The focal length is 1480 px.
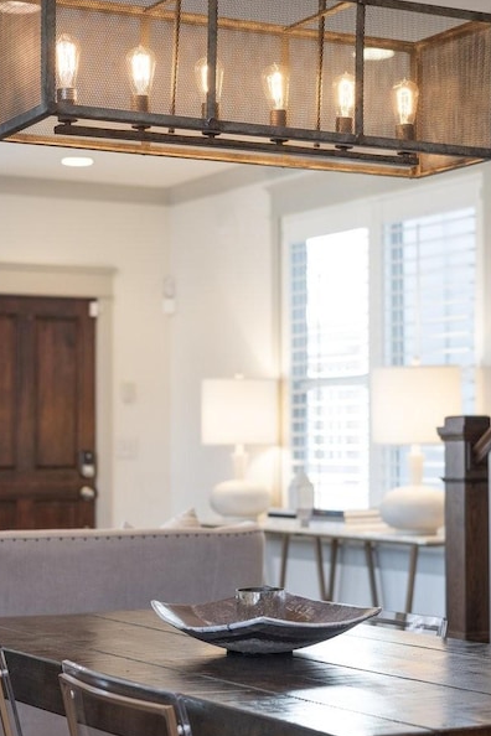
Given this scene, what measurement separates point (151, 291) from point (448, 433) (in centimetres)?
478

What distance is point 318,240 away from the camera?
321 inches

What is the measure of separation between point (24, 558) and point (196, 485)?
4.75 m

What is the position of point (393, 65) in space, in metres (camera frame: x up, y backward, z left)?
(0.74, -3.68, -0.36)

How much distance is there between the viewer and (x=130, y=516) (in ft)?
30.9

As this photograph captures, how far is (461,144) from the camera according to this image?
144 inches

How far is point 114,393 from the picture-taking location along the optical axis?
31.1ft

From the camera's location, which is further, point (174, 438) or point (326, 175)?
point (174, 438)

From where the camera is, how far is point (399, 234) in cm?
753

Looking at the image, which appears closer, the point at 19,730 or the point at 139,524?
the point at 19,730

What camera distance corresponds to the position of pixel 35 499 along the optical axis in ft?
30.1

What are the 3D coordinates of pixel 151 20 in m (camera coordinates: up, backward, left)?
(0.79, -3.39, 0.21)

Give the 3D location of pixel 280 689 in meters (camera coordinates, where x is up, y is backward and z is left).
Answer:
(-0.56, -2.53, -0.06)

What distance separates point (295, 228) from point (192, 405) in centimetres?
157

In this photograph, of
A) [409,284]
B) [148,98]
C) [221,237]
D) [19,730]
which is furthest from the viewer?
[221,237]

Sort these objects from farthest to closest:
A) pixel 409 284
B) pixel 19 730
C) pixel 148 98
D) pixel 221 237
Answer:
pixel 221 237 > pixel 409 284 > pixel 148 98 > pixel 19 730

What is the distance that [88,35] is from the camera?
3.29 meters

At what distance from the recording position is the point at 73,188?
9.33 metres

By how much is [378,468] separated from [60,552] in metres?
3.31

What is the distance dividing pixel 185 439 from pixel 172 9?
20.1ft

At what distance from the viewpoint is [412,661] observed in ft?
9.55

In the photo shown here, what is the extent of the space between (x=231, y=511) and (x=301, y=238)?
5.19 feet
